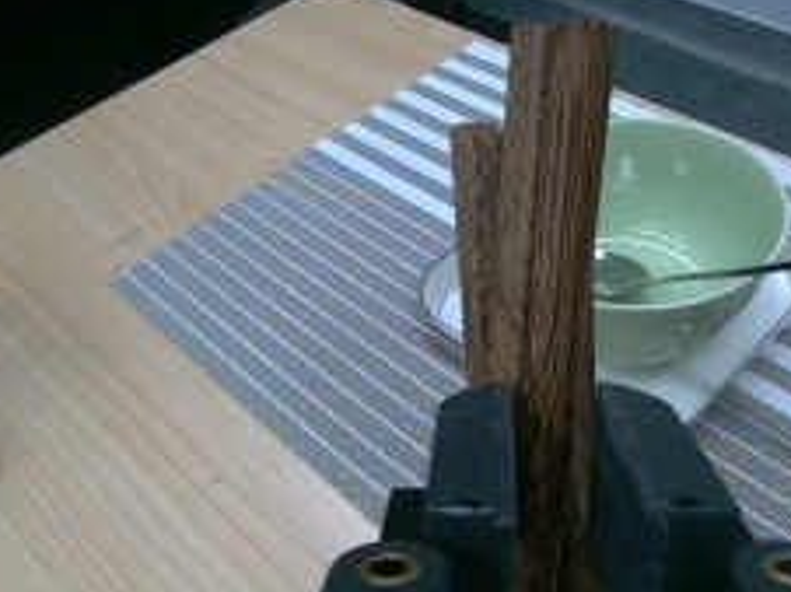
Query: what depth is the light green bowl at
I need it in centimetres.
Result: Its depth is about 35.4 cm.
